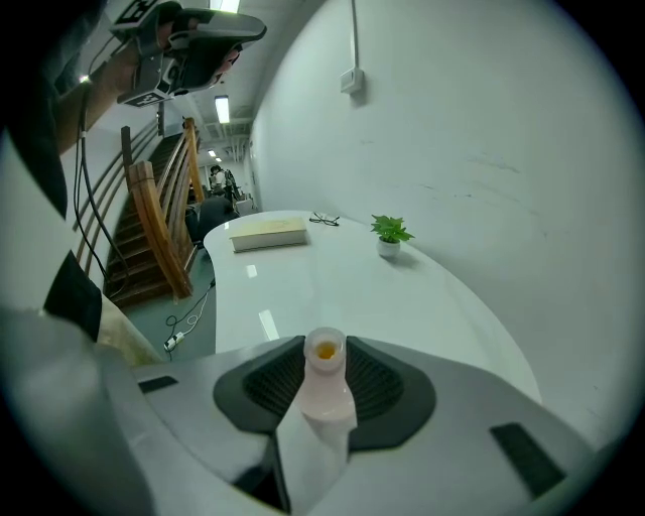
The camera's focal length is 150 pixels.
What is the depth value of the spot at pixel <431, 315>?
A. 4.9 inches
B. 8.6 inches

B. 8.6 inches

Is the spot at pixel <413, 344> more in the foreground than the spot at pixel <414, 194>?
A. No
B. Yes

B. Yes

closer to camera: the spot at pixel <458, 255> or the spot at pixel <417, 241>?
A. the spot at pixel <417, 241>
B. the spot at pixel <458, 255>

B. the spot at pixel <458, 255>

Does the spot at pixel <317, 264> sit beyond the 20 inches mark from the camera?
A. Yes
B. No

B. No

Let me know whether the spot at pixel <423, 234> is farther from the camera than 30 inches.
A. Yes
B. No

B. No

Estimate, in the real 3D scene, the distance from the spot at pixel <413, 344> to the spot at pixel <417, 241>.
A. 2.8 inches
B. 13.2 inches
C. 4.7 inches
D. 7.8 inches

B. 13.2 inches

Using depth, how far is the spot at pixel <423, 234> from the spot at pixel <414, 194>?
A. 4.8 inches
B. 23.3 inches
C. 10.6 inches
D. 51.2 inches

A. 4.8 inches

